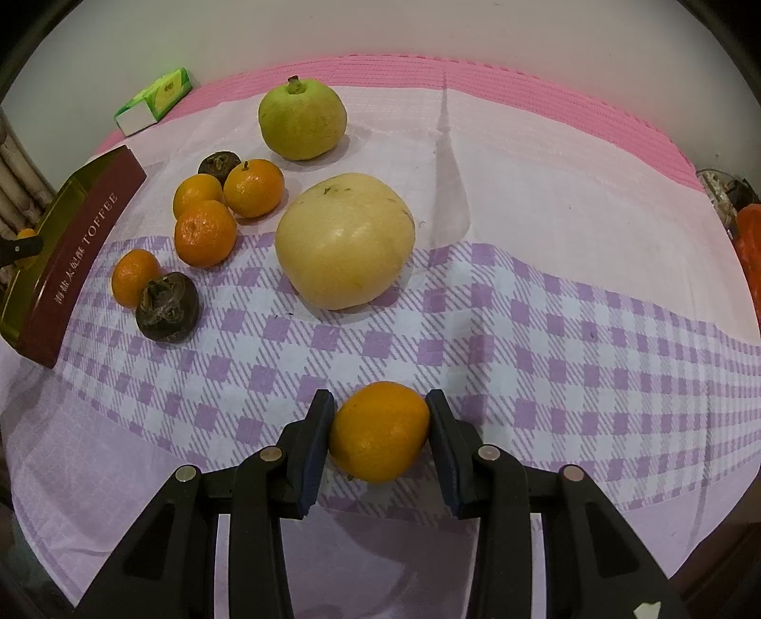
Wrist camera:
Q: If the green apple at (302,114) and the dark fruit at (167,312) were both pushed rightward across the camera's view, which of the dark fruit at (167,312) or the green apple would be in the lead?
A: The green apple
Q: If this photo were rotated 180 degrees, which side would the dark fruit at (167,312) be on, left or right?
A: Right
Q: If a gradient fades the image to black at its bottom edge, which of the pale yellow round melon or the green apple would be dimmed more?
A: The pale yellow round melon
